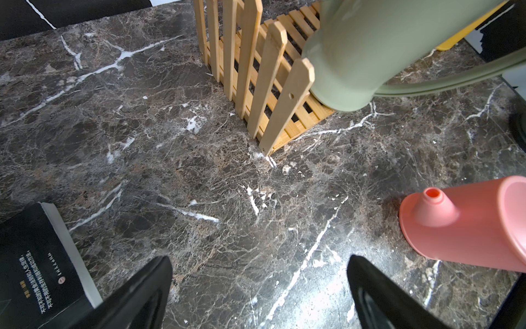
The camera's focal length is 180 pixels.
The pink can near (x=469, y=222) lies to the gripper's right.
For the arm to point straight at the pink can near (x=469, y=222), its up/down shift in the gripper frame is 6.5 cm down.
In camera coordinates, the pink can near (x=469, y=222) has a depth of 20.7 cm.
